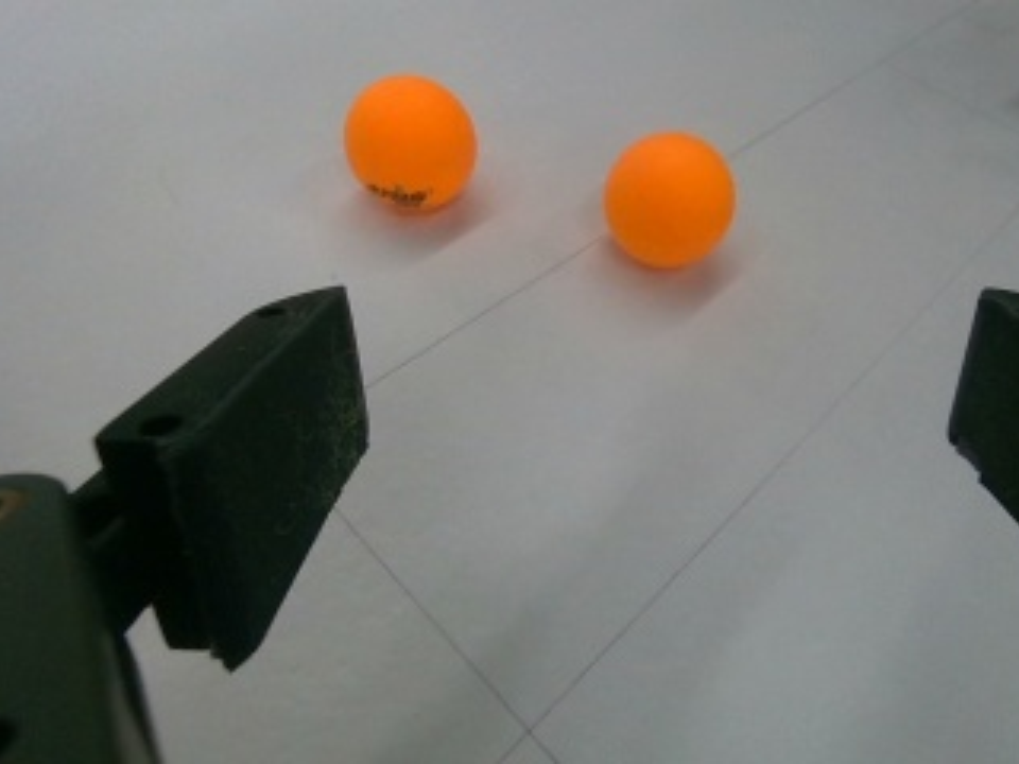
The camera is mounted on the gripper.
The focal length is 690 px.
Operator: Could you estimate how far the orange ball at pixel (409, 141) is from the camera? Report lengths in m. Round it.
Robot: Approx. 0.20 m.
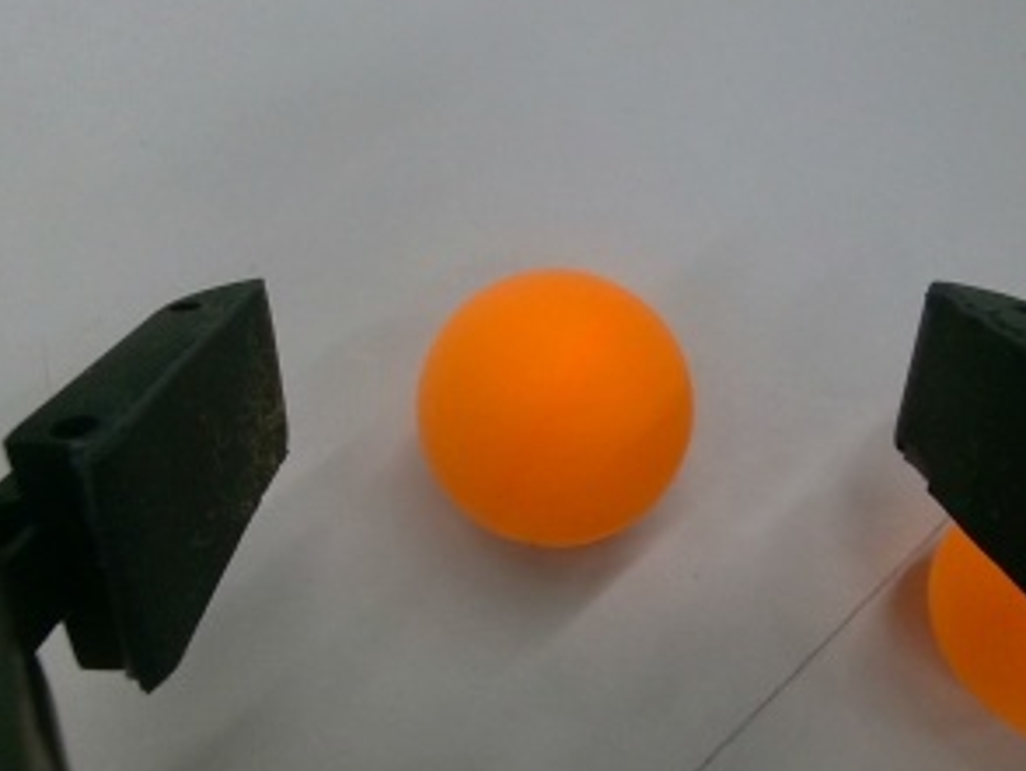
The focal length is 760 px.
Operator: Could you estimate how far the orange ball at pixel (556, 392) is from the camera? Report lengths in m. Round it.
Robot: Approx. 0.10 m.
